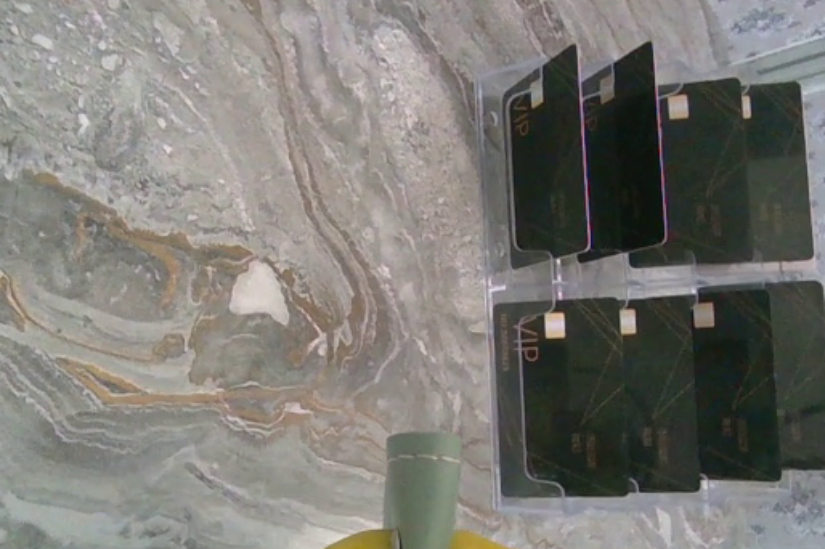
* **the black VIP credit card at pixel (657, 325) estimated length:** 8.3 centimetres.
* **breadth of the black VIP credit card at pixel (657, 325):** 3.0 centimetres.
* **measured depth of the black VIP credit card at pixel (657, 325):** 27.8 centimetres.
